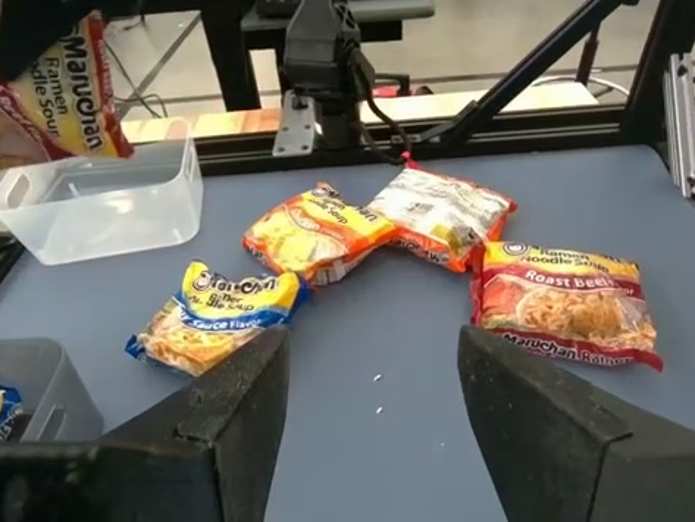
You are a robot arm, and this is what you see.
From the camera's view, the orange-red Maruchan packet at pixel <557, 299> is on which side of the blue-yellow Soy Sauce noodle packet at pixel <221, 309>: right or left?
right
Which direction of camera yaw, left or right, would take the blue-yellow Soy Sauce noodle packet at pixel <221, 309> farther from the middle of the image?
right
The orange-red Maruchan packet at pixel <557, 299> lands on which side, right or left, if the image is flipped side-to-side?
left
